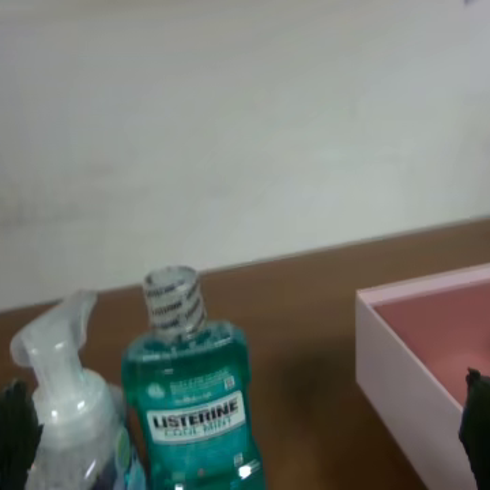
<question>How far is the teal mouthwash bottle beyond where the jaws currently end, along the gripper axis, in cm? Reply in plain English.</question>
<answer>Approximately 12.3 centimeters.</answer>
<question>The teal mouthwash bottle, left of the hand or right of it? Reply in plain English.</question>
<answer>Looks like left.</answer>
